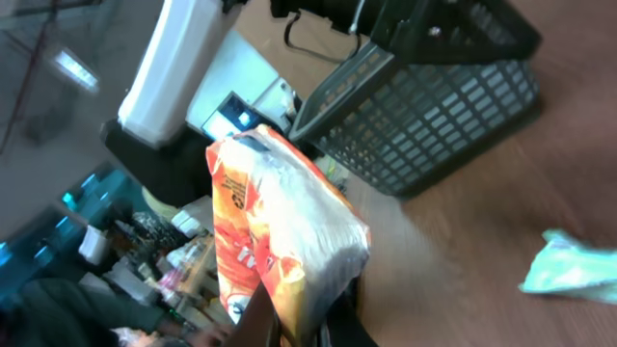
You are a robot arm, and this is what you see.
Q1. depth of the point at x=269, y=229
Report lengths in millimetres. No need to be exact.
A1. Its depth is about 70 millimeters.

Q2. depth of the point at x=28, y=226
Report lengths in millimetres. No need to be exact.
A2. Its depth is about 3477 millimeters.

Q3. depth of the point at x=37, y=31
Report lengths in millimetres. No need to be exact.
A3. Its depth is about 3578 millimeters.

Q4. depth of the point at x=140, y=93
Report lengths in millimetres. No need to be exact.
A4. Its depth is about 339 millimeters.

Q5. depth of the point at x=404, y=96
Report lengths in millimetres. No need to be exact.
A5. Its depth is about 537 millimeters.

Q6. depth of the point at x=438, y=87
Report lengths in millimetres. No need to be exact.
A6. Its depth is about 527 millimeters.

Q7. Tell me the distance from the viewpoint to the point at x=22, y=61. Report lengths in millimetres. No need to be exact.
A7. Somewhere near 3595 millimeters.

